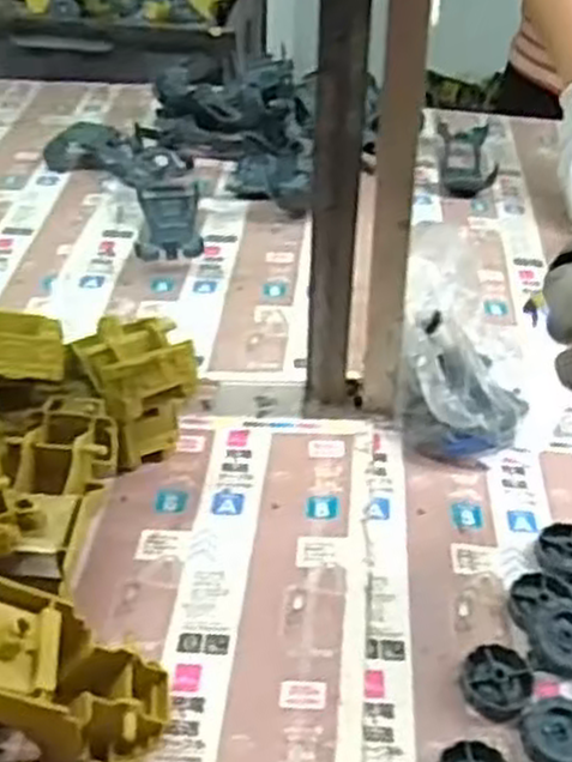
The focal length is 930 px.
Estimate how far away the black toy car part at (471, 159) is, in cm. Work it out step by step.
Opposite edges: (473, 126), (473, 198)
Real span: about 7.4 cm
Apparent span = 198 - 126 = 72 px
Distance from the camera = focal length * real span / apparent span = 930 * 7.4 / 72 = 95.6 cm
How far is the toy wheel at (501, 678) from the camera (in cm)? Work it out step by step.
Opposite edges: (497, 643), (497, 723)
Real span: about 4.2 cm
Apparent span = 723 - 643 = 80 px
Distance from the camera = focal length * real span / apparent span = 930 * 4.2 / 80 = 48.8 cm
